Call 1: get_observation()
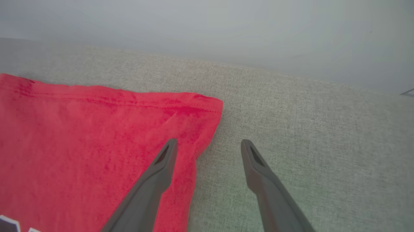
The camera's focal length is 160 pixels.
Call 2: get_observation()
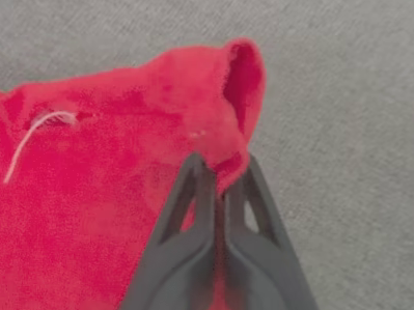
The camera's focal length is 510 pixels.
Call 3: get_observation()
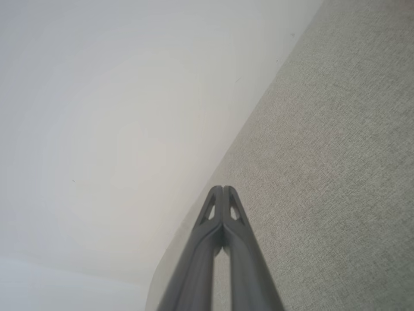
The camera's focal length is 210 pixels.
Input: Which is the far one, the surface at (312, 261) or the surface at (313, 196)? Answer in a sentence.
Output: The surface at (313, 196) is further away.
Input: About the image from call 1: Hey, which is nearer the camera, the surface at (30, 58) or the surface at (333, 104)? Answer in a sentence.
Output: Pretty sure it's the surface at (333, 104).
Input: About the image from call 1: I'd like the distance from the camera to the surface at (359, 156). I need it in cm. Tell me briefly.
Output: Close to 11.1 centimetres.
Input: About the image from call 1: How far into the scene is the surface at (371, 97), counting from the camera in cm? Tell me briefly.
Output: Roughly 12.6 centimetres.
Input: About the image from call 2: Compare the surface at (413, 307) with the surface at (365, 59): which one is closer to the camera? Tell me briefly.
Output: Going with the surface at (413, 307).
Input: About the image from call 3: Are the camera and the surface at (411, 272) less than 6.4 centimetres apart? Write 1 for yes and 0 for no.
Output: 0
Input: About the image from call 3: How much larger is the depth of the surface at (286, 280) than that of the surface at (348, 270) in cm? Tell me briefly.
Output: 3.9 centimetres.
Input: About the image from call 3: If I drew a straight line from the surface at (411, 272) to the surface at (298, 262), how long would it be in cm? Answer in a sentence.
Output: The distance is about 7.7 centimetres.
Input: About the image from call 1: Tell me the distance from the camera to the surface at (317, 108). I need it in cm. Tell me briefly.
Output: Roughly 12.7 centimetres from the viewpoint.
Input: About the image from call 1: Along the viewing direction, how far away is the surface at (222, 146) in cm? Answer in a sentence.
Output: The surface at (222, 146) sits about 12.9 centimetres away.
